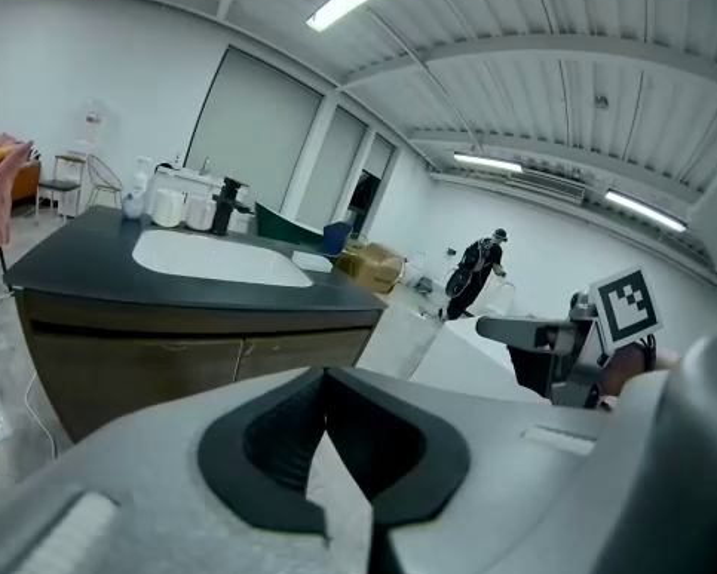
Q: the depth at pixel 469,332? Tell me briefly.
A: Measured from the camera, pixel 469,332 is 4.8 feet away.
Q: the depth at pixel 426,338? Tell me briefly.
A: Measured from the camera, pixel 426,338 is 8.6 feet away.
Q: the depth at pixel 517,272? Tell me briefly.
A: Measured from the camera, pixel 517,272 is 12.5 feet away.
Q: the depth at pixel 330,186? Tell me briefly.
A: Measured from the camera, pixel 330,186 is 11.9 feet away.
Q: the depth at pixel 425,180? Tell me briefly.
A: Measured from the camera, pixel 425,180 is 15.7 feet away.
